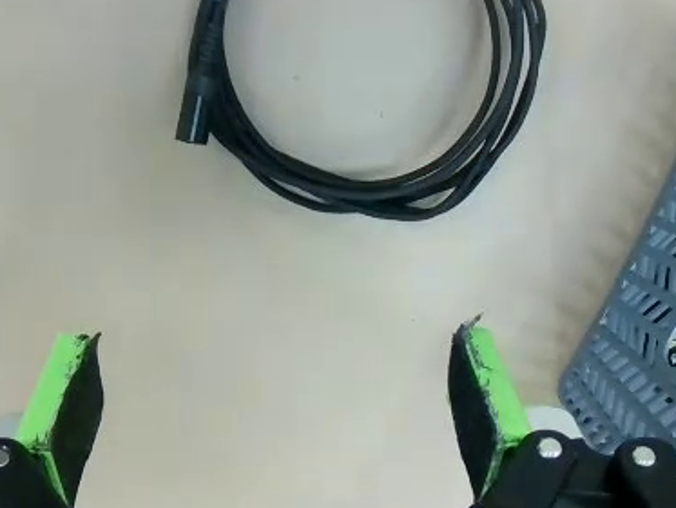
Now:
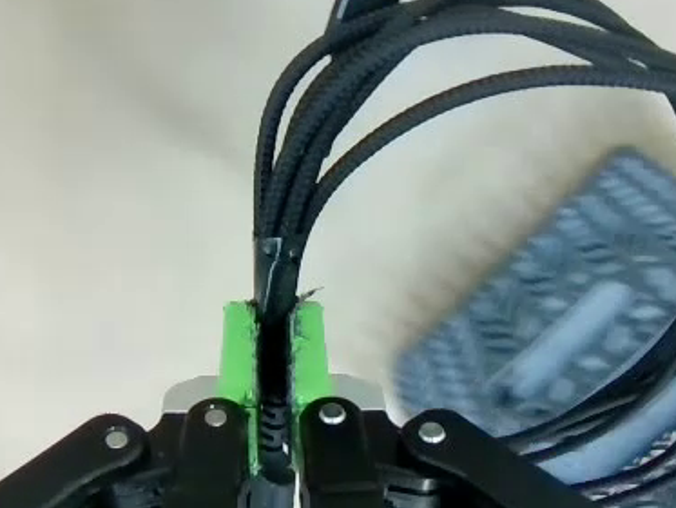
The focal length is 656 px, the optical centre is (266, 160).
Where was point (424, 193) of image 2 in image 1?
[541, 191]
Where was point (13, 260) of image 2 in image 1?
[150, 344]
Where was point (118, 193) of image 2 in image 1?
[247, 251]
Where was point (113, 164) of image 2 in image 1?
[237, 221]
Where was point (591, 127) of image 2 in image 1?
[675, 90]
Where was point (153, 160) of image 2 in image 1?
[275, 210]
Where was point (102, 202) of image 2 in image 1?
[232, 264]
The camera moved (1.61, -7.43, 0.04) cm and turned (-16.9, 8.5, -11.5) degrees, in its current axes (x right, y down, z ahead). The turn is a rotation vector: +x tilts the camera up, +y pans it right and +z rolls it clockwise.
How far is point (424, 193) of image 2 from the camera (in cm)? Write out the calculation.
In image 1: (541, 191)
Lens distortion: too large to triangulate
Depth: about 33.4 cm
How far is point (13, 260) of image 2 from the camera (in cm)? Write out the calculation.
In image 1: (150, 344)
Lens distortion: too large to triangulate
Depth: about 33.3 cm
